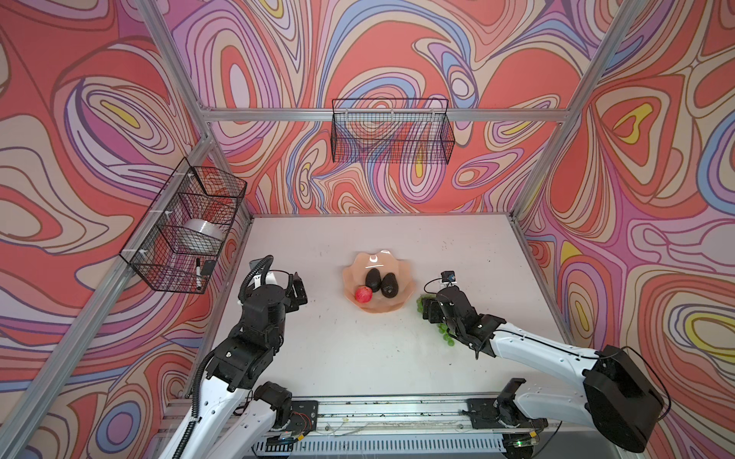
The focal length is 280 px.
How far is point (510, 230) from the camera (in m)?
1.196
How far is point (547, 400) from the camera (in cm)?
56.3
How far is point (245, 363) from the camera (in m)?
0.463
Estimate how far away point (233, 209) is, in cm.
80.1
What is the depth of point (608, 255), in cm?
79.3
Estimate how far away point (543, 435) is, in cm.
71.7
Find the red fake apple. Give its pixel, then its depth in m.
(363, 294), 0.917 m
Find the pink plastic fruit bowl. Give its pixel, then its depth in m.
(381, 281), 0.975 m
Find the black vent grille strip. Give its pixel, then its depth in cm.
(468, 444), 71.2 cm
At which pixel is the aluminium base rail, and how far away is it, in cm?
(433, 419), 75.0 cm
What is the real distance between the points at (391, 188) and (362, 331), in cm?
59.8
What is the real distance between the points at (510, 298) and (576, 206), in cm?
37.0
